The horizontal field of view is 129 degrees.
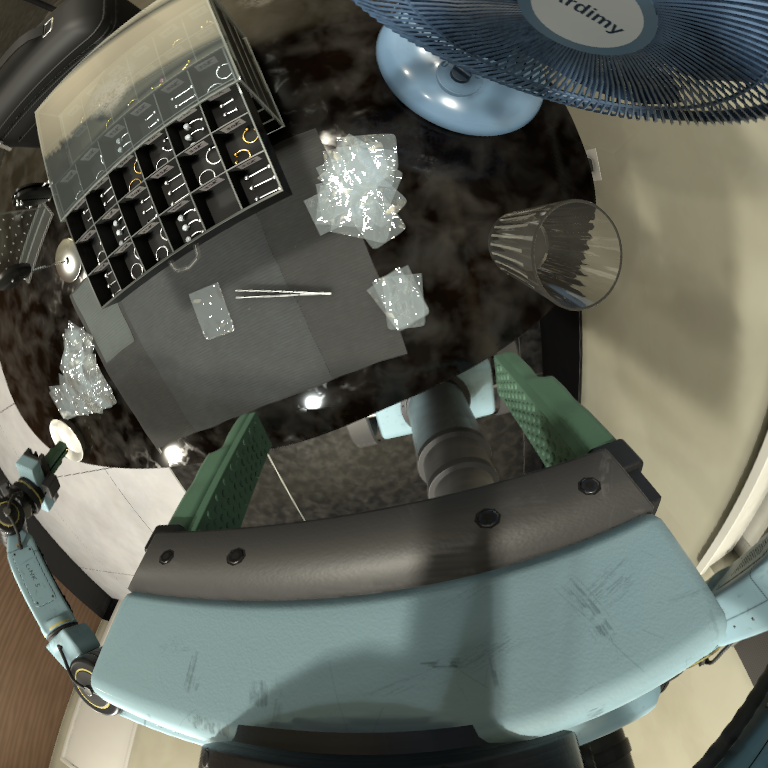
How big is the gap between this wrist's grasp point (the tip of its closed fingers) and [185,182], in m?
0.247

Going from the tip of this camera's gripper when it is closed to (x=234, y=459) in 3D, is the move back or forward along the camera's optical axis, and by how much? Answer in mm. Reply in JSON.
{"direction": "back", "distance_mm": 30}

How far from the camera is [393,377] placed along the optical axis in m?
0.467

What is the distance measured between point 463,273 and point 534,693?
0.428 m

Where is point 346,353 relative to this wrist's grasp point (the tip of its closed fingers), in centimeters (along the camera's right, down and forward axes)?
(-4.6, -4.9, 29.6)

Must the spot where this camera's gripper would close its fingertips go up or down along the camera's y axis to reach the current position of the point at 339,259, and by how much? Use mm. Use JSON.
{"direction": "up", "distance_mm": 160}

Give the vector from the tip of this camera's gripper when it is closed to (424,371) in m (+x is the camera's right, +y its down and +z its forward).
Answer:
(0.059, -0.026, 0.312)

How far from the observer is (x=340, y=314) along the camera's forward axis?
16.75 inches

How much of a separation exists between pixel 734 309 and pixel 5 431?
3599 mm

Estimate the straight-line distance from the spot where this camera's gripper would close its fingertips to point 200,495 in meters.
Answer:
0.084

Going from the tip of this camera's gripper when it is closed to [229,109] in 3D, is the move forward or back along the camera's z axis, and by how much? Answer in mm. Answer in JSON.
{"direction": "forward", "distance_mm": 55}

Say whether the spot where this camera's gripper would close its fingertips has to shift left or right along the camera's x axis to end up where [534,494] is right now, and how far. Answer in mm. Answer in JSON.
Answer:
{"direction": "right", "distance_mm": 32}

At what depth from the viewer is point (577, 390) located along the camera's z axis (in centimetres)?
102.9

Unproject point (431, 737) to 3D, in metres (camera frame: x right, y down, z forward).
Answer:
(0.005, 0.040, 0.023)

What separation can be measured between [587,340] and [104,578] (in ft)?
13.470

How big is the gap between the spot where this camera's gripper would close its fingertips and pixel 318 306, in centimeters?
29.8

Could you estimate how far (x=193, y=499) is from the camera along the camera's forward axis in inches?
3.90

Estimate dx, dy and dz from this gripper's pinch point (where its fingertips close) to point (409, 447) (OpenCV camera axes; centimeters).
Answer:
(11.4, 26.6, 130.2)

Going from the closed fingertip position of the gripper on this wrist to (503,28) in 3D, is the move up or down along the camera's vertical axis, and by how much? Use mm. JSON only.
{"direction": "up", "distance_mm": 209}

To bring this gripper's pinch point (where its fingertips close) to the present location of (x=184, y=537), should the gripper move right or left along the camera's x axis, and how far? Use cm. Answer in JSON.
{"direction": "left", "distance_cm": 4.4}
